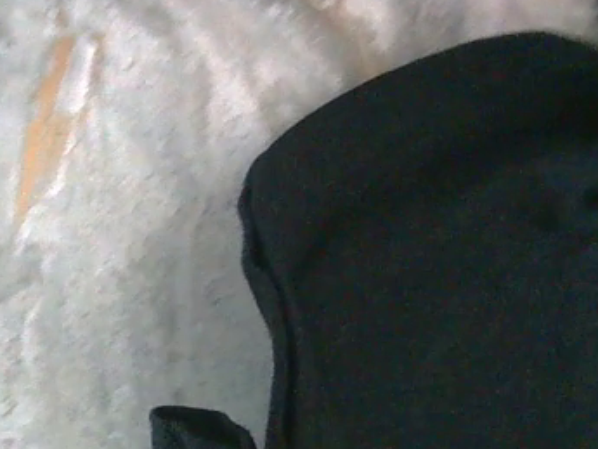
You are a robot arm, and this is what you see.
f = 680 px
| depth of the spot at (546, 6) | 23.4 cm. |
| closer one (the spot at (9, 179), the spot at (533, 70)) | The spot at (9, 179). |
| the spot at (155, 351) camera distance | 17.3 cm. |
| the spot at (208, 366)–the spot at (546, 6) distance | 16.1 cm. |
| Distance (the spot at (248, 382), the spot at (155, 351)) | 2.7 cm. |
